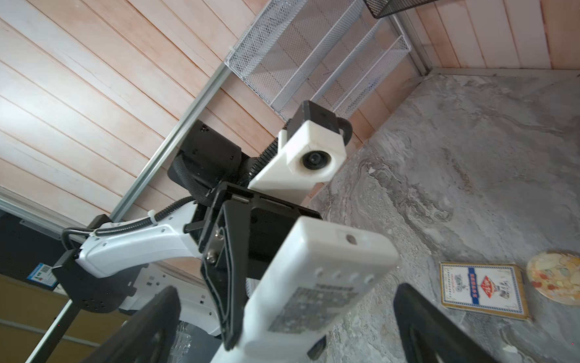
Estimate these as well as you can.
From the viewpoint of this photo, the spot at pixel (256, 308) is 10.2 cm away.
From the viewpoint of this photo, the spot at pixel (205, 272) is 16.3 cm away.
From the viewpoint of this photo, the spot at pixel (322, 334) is 11.6 cm away.
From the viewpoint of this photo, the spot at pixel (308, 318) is 10.2 cm away.
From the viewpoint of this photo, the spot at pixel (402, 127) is 59.3 cm away.
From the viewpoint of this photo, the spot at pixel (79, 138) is 55.3 cm away.
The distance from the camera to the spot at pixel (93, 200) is 62.2 cm.
